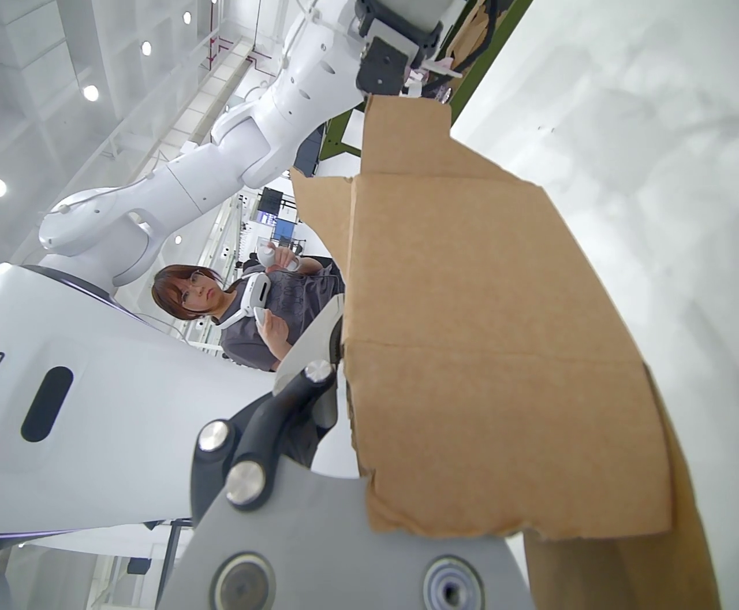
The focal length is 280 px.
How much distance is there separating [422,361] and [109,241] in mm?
476

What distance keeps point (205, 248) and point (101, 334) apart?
5.738m

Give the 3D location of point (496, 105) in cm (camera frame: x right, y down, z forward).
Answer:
(19.5, -26.5, 38.0)

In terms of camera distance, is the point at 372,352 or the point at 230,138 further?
the point at 230,138

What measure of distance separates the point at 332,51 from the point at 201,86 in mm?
6930

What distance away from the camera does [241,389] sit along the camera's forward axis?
14.77 inches

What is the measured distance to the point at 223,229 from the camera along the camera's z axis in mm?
5448

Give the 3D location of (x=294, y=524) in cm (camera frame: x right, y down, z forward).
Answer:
(-1.3, 4.6, 5.1)

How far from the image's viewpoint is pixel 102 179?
155.84 inches

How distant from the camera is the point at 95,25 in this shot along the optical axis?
3071 millimetres

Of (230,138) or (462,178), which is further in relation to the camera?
(230,138)

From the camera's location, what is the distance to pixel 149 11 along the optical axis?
12.285 ft

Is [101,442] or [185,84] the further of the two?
[185,84]

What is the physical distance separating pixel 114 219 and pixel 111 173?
17.899 ft

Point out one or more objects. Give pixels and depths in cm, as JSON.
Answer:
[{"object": "carton", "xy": [491, 346], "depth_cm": 6.4}]

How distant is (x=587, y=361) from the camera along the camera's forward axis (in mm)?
63

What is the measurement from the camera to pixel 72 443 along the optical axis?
23.5 centimetres

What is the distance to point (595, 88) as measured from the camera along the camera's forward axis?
9.58 inches
